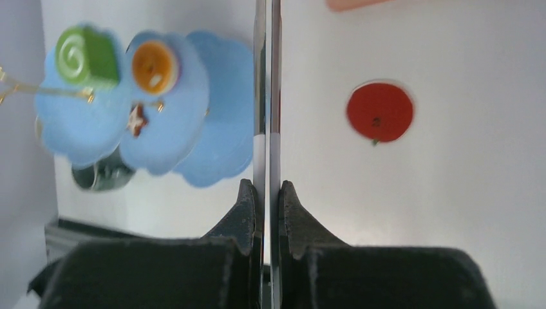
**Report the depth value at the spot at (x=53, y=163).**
Approximately 76 centimeters

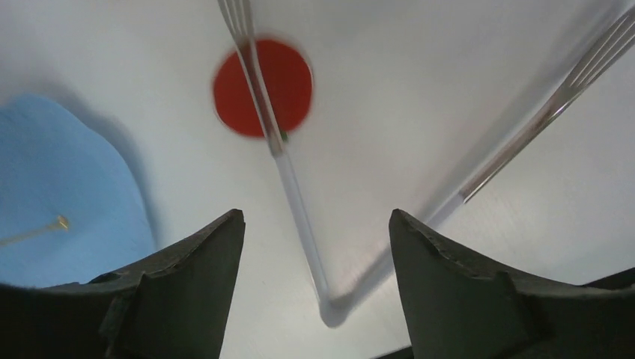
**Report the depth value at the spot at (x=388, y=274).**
Approximately 26 centimeters

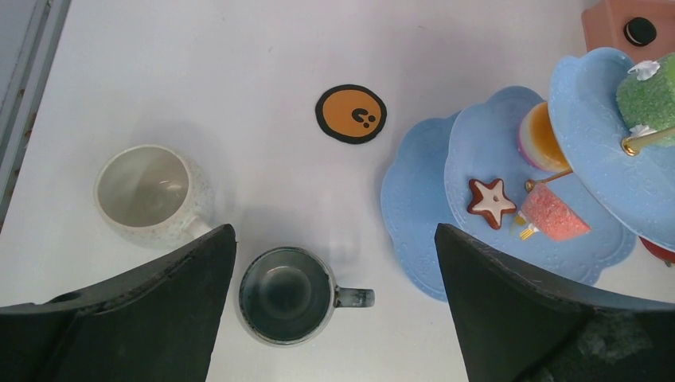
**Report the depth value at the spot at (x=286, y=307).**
Approximately 35 centimeters

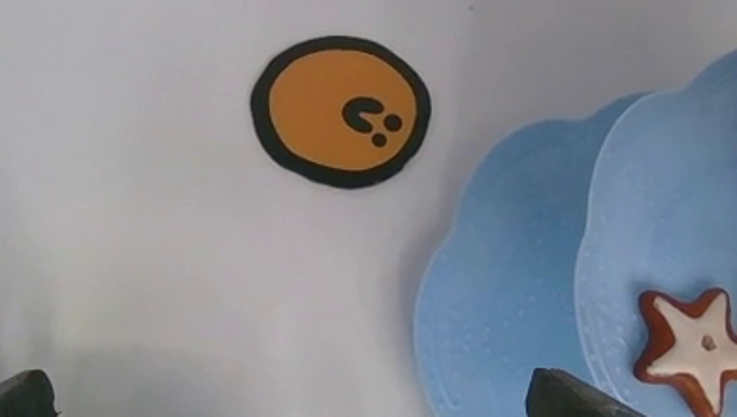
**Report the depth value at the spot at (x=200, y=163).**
Approximately 39 centimeters

